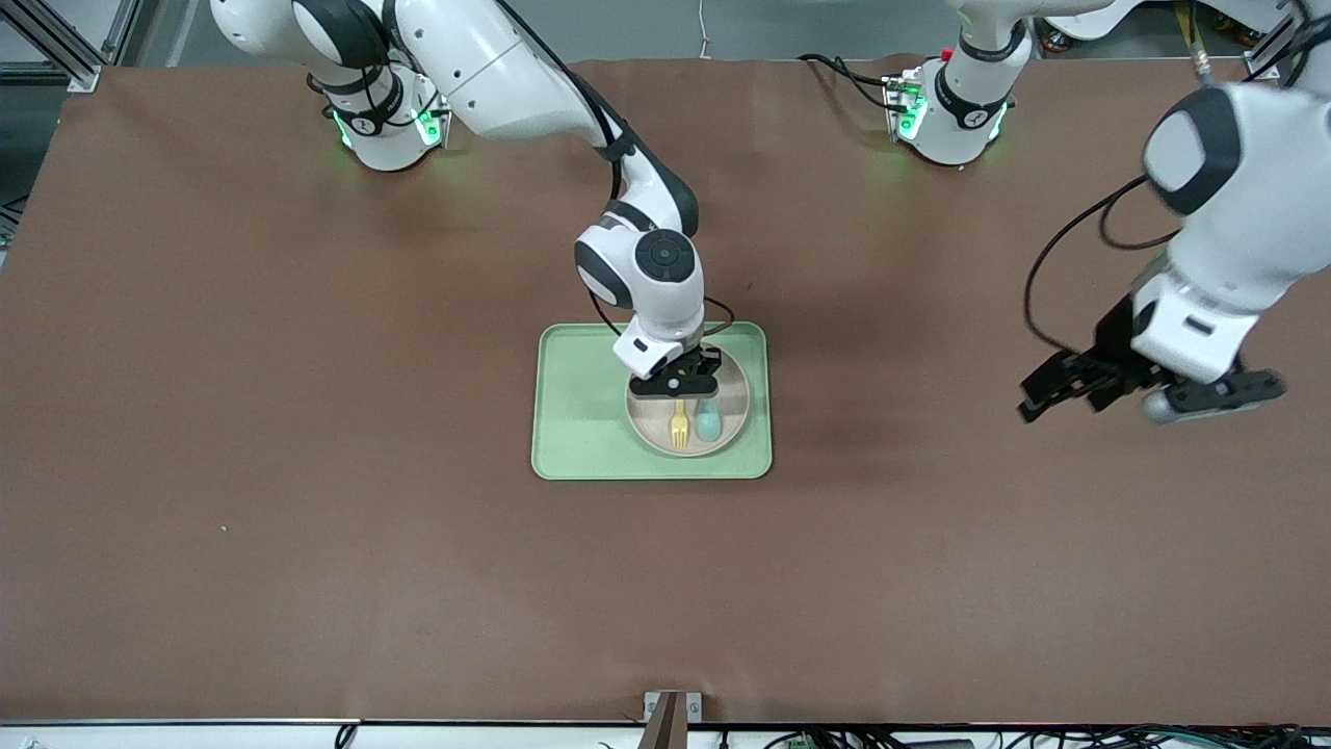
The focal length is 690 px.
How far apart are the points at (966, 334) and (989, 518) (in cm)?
31.0
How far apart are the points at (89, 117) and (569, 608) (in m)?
1.355
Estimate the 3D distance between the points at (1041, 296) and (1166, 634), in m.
0.549
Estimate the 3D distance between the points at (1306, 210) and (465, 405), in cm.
103.5
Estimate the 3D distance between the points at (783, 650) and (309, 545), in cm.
73.6
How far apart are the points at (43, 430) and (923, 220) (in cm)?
154.6
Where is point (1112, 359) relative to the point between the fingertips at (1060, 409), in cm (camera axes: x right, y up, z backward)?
-1.6, 5.2, 11.1
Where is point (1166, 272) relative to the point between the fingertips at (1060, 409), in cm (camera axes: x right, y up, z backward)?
-1.6, 12.2, 18.0
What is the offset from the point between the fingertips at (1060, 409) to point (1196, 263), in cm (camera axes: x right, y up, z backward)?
-1.0, 12.5, 20.5
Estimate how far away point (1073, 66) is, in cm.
137.0
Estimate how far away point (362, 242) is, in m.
1.251
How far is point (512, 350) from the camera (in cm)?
117.3
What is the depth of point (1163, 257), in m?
0.572
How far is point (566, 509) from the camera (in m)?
1.073
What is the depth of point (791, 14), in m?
2.522
